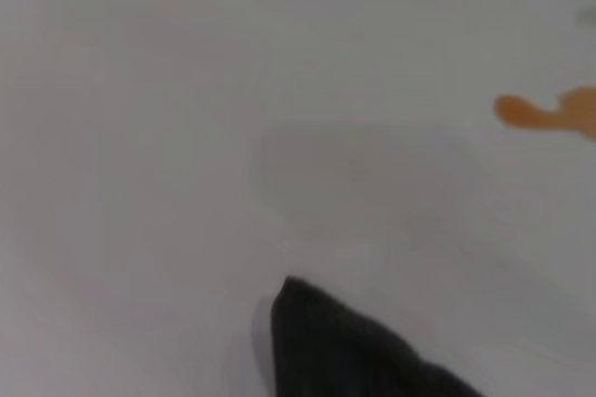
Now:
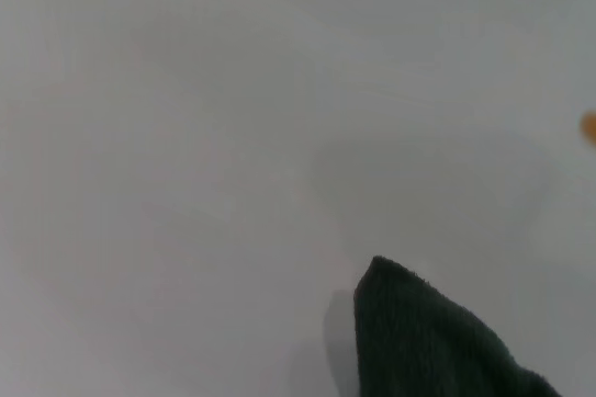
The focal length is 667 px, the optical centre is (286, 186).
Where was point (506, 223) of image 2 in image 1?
[423, 186]
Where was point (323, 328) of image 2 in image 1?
[258, 267]
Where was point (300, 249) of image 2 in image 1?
[241, 200]
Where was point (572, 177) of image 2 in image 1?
[483, 150]
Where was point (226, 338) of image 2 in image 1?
[171, 272]
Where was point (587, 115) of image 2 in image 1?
[499, 99]
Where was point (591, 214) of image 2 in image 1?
[496, 182]
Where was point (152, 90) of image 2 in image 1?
[110, 52]
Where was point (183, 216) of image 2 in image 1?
[136, 166]
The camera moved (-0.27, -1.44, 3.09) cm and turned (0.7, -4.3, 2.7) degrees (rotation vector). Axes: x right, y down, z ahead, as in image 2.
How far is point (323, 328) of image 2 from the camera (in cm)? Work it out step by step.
In image 1: (258, 267)
Lens distortion: small
Corrected for the turn = (258, 267) rotated by (-0.7, 4.3, -2.7) degrees = (312, 275)
Shift in y = 275 - 328 = -53 px
Pixels from centre = 275 - 186 = 89 px
Depth = (focal length · move down - pixels from centre · move ahead) / shift = (667 · (-1.44) - 89 · 3.09) / (-53) = (-960.48 - 275.01) / (-53) = -1235.49 / (-53) = 23.3 cm
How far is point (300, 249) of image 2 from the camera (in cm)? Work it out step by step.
In image 1: (241, 200)
Lens distortion: small
Corrected for the turn = (241, 200) rotated by (-0.7, 4.3, -2.7) degrees = (292, 209)
Shift in y = 209 - 249 = -40 px
Pixels from centre = 209 - 186 = 23 px
Depth = (focal length · move down - pixels from centre · move ahead) / shift = (667 · (-1.44) - 23 · 3.09) / (-40) = (-960.48 - 71.07) / (-40) = -1031.55 / (-40) = 25.8 cm
